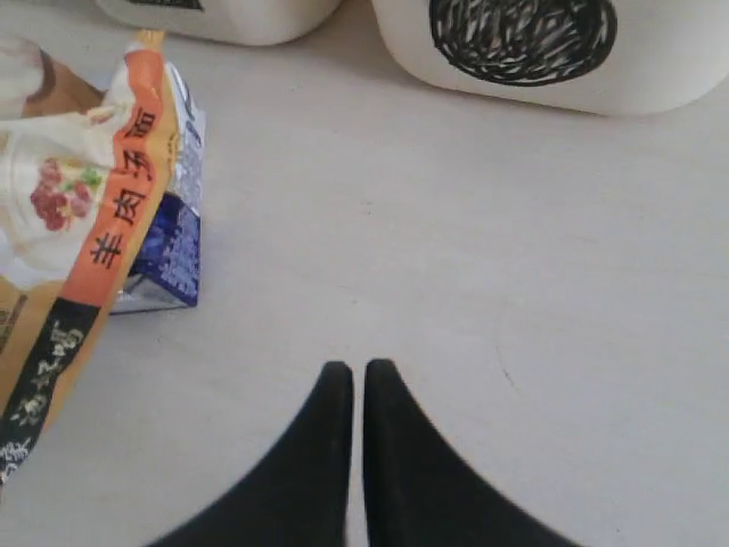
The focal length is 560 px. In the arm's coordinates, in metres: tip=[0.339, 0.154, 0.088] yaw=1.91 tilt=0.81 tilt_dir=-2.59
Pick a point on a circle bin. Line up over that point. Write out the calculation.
Circle bin: at (594, 56)
Spot straight below the gripper: (410, 446)
Gap right in the picture: about 0.077 m
Gap up in the picture: about 0.134 m
Picture right, in the arm's axes = (cos(yaw), sin(yaw)) = (cos(1.91), sin(1.91)) = (-0.333, 0.943)
Picture up, in the arm's axes = (-sin(yaw), cos(yaw)) = (-0.943, -0.333)
Move = gap right * picture right + gap up * picture up = 0.077 * (-0.333, 0.943) + 0.134 * (-0.943, -0.333) = (-0.152, 0.028) m
New position = tip + move = (0.339, 0.154) + (-0.152, 0.028) = (0.187, 0.182) m
Distance to move = sqrt((-0.152)^2 + 0.028^2) = 0.155 m
Lined up before the move (within 0.02 m)? 0.155 >= 0.02, so no
